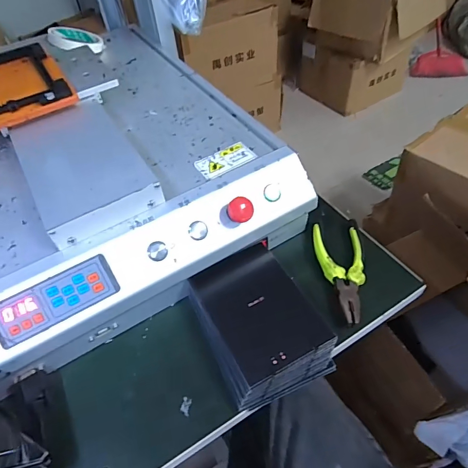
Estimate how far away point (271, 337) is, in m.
0.396
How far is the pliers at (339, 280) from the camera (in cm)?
45.8
